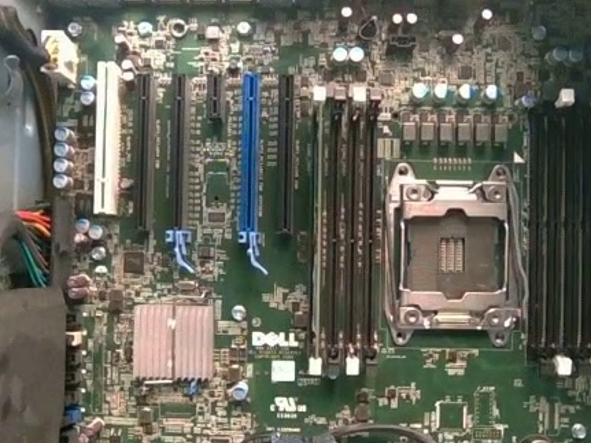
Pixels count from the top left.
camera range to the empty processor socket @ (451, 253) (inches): 12
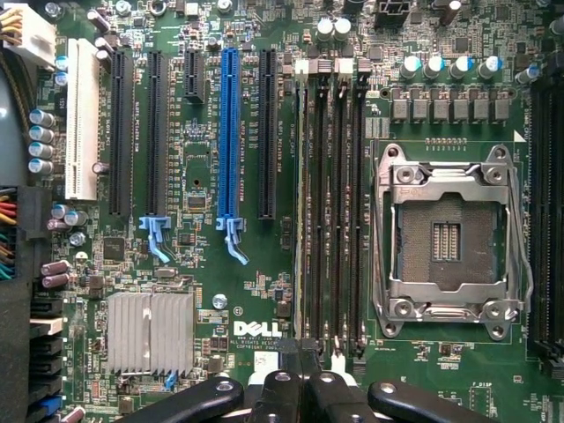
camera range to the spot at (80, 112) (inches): 7
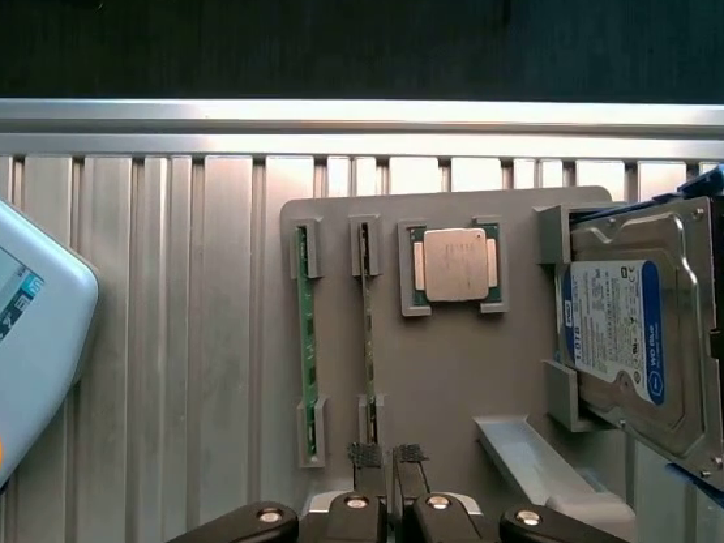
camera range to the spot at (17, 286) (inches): 12
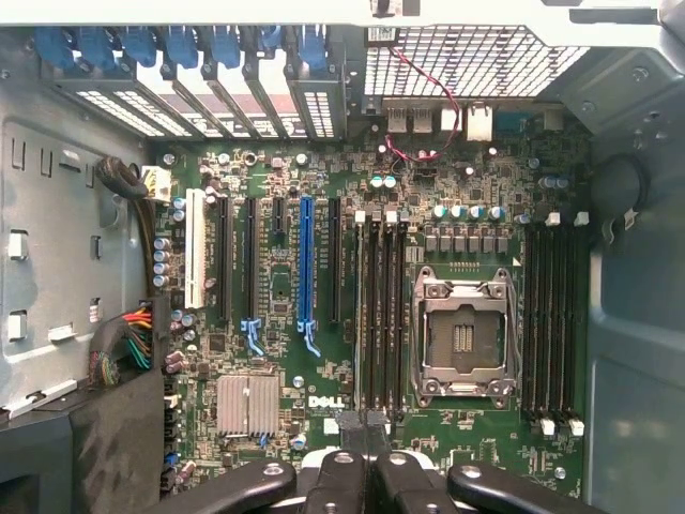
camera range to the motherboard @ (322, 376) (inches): 12
